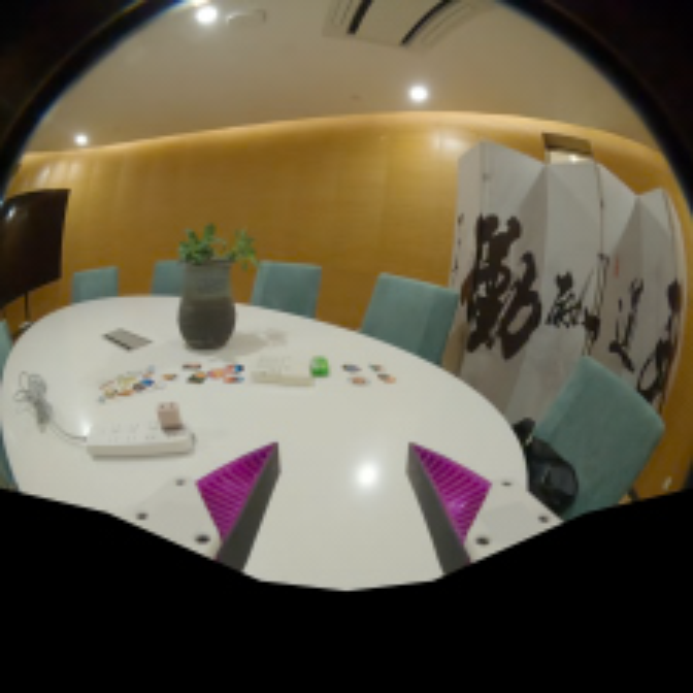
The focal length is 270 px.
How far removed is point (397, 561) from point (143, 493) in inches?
14.52

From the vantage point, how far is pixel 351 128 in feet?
7.22

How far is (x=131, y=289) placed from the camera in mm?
2494

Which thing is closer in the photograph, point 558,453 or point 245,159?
point 558,453

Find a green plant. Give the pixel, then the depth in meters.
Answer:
(199, 249), 0.651 meters

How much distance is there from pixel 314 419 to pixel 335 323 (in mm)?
2462

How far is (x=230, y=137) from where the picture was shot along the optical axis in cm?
229.8

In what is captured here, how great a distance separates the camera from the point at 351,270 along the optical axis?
273.9cm

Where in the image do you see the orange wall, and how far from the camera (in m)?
[310,202], 2.594 m

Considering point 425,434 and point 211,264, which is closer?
point 425,434

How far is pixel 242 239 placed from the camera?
0.79 metres

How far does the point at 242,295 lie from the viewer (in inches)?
115.34

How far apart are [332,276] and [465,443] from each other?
99.82 inches

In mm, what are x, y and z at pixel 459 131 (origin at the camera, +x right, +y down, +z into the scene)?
(1111, -2113, 1837)

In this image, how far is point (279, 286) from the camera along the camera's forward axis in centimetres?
168.2

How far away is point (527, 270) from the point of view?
1195 mm

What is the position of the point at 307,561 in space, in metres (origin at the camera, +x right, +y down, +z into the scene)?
(-0.047, 0.259, 0.242)

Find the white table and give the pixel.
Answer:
(326, 496)

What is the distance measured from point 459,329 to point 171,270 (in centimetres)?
198.8

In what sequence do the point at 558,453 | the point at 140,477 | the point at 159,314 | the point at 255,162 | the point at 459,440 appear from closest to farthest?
the point at 140,477
the point at 459,440
the point at 558,453
the point at 159,314
the point at 255,162
